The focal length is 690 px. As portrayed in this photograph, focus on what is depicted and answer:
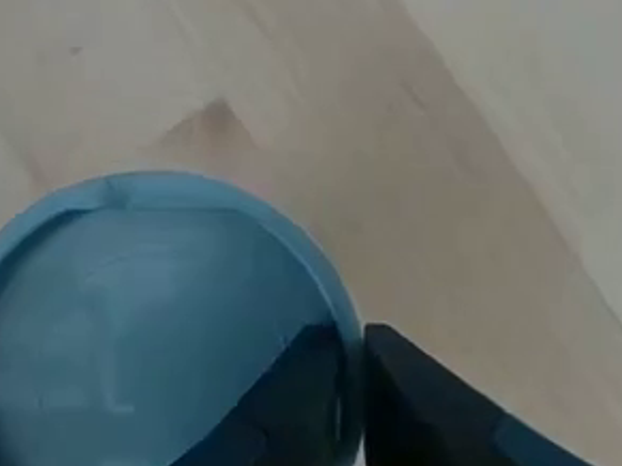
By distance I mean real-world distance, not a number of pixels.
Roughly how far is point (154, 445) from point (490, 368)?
0.263 feet

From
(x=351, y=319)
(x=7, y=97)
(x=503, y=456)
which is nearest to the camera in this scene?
(x=503, y=456)

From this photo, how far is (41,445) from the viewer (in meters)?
0.110

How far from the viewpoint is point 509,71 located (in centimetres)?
15.8

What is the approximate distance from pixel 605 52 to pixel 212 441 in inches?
5.27

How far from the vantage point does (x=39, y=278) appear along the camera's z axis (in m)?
0.110

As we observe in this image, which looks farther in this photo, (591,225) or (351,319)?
(591,225)

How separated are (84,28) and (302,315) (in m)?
0.091

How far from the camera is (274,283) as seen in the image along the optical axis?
11.0 cm

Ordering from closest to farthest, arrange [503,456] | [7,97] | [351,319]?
1. [503,456]
2. [351,319]
3. [7,97]

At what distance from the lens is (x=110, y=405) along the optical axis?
112 mm

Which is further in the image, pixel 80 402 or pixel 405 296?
pixel 405 296

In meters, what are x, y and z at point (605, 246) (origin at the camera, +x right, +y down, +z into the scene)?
(0.066, 0.003, 0.158)

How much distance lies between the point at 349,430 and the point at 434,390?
2.4cm

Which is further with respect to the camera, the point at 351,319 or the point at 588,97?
the point at 588,97

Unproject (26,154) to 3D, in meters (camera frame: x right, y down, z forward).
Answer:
(-0.065, -0.018, 0.155)

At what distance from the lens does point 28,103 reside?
0.155 meters

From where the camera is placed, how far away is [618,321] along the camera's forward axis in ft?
0.519

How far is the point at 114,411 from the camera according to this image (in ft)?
0.366

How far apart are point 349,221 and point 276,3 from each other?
0.052 metres

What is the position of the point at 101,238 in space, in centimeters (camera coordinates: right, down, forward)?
(-3.4, 0.1, 11.0)

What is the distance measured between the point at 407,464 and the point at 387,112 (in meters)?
0.096

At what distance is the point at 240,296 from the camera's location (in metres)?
0.110
